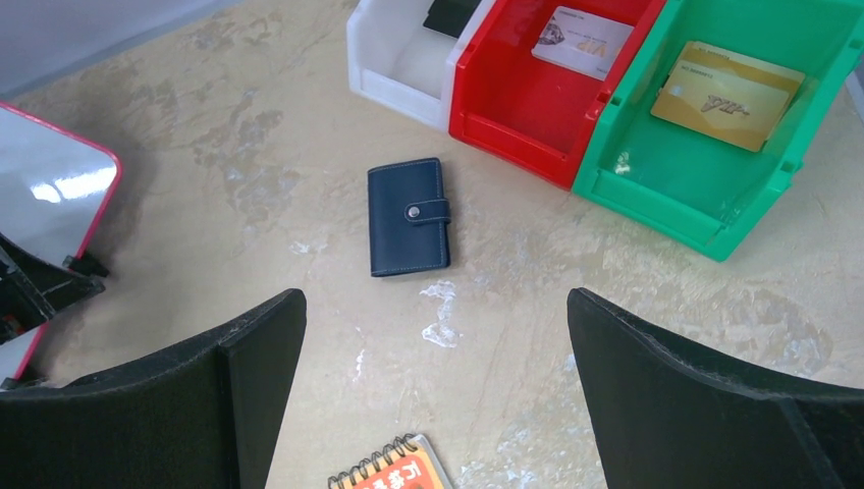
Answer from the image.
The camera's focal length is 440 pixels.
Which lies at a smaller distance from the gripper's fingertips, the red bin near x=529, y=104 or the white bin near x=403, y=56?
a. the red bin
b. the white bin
a

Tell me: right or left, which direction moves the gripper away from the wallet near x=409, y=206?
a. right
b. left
a

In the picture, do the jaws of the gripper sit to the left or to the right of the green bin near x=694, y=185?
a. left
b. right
a

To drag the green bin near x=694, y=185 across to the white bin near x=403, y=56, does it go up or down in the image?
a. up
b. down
a

